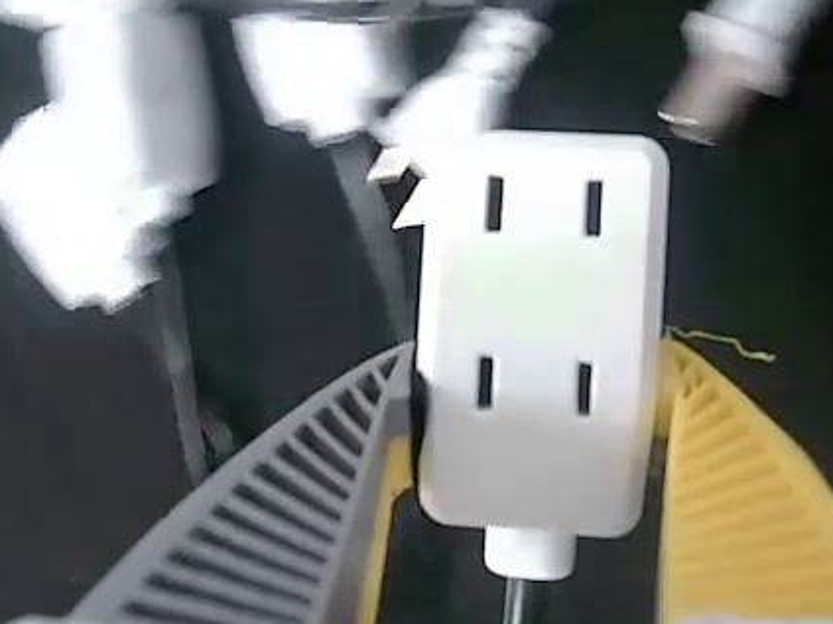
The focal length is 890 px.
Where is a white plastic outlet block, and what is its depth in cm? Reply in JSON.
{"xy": [544, 223], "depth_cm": 11.5}
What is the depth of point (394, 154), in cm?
21.4
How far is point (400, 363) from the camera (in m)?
0.118
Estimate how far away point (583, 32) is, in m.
0.197
